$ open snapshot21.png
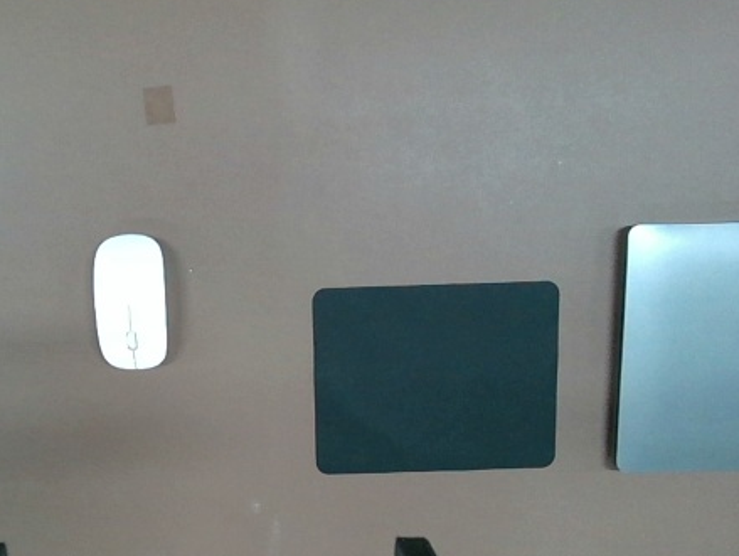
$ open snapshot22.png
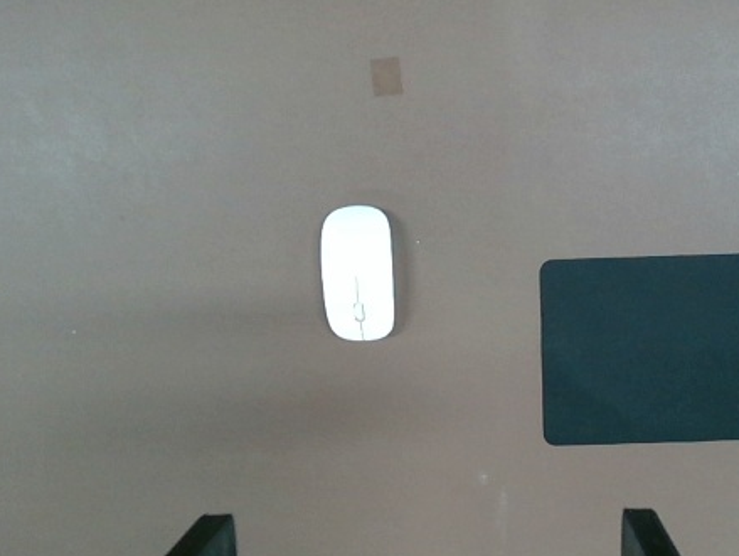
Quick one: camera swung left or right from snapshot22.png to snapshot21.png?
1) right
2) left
1)
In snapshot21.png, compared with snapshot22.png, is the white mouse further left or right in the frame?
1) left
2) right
1)
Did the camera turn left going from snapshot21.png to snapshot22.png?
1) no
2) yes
2)
